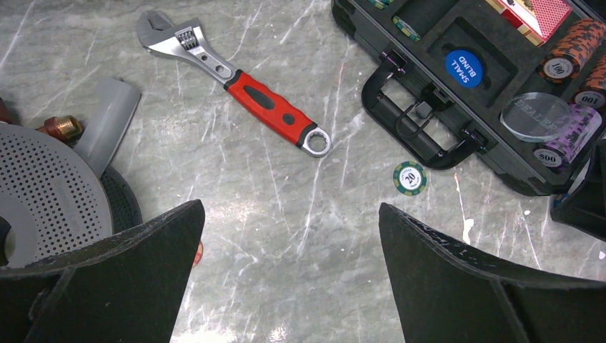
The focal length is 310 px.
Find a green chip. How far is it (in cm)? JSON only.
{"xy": [409, 173], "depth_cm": 35.8}
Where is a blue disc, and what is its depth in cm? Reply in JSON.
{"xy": [464, 64], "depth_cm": 35.2}
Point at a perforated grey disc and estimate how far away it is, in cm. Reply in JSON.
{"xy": [56, 212], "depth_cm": 24.6}
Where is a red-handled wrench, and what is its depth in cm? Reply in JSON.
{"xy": [171, 41], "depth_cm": 33.7}
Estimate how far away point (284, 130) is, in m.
0.335
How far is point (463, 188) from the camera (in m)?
0.365
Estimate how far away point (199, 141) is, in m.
0.336
